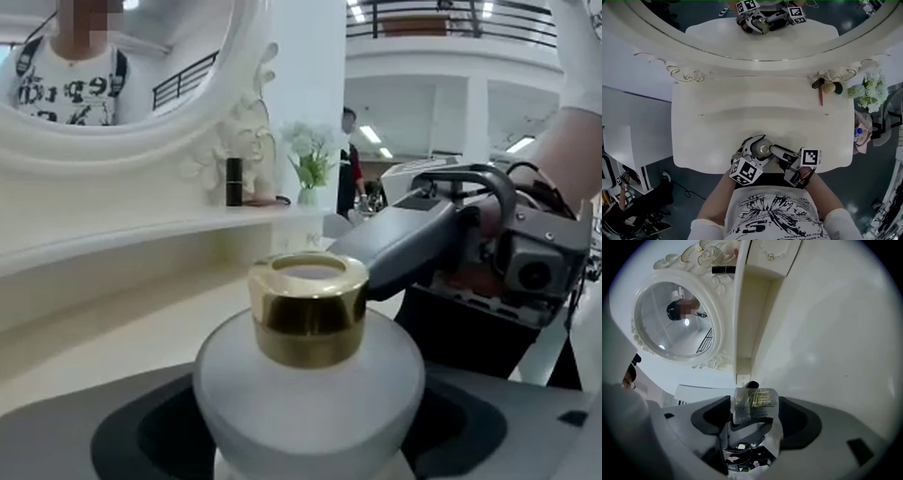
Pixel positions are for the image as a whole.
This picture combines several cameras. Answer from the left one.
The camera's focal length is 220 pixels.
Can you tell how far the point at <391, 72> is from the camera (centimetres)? ~211.9 cm
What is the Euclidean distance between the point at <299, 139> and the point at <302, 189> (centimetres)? ~12.5 cm
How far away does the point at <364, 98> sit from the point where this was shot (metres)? ~3.014 m
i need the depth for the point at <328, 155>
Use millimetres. ~478 mm
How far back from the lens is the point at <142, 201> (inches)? ~9.2 in
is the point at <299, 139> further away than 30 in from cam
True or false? false
